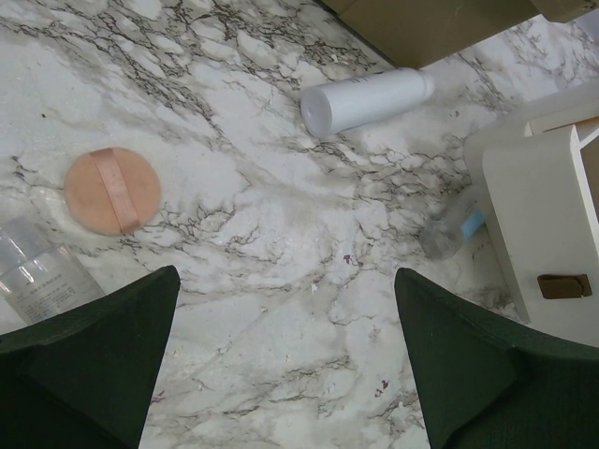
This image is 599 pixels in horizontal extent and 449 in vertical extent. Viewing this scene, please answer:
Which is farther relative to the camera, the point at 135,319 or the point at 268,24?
the point at 268,24

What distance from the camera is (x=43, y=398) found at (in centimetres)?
7.2

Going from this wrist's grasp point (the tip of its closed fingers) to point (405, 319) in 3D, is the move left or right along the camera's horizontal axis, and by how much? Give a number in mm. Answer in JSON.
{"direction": "right", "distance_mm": 45}

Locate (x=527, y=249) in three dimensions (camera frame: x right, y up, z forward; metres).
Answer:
(0.212, -0.019, 0.342)

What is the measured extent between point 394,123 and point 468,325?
34.4 centimetres

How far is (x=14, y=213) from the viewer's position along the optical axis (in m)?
0.227

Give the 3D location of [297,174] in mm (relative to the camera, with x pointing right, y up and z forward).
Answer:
(-5, 49, 331)

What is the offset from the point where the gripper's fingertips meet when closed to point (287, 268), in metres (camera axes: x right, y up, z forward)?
(-0.006, -0.016, 0.173)

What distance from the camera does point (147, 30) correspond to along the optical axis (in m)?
0.271

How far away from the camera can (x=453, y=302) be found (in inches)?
4.09

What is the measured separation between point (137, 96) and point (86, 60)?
0.038 m

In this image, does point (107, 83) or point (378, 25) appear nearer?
point (107, 83)

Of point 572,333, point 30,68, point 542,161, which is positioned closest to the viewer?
point 30,68

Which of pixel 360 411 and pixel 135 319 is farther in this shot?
pixel 360 411

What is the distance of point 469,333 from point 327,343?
0.878ft

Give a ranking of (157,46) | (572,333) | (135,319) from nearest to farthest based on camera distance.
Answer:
(135,319)
(157,46)
(572,333)

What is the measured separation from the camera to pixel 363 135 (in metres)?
0.373

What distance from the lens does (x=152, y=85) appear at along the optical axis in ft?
0.891

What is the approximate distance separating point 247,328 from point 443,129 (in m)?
0.323

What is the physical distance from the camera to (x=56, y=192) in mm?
238

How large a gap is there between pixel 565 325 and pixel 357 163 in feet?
0.831

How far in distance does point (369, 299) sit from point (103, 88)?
28.9cm

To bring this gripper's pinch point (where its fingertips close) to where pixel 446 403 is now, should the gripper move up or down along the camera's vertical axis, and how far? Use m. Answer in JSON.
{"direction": "down", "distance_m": 0.028}

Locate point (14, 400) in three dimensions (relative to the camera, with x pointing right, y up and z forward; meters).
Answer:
(-0.051, -0.031, 0.065)

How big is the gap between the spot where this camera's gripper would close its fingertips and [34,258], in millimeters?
156

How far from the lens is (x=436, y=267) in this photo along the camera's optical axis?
1.371 ft

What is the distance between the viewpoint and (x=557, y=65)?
0.588 meters
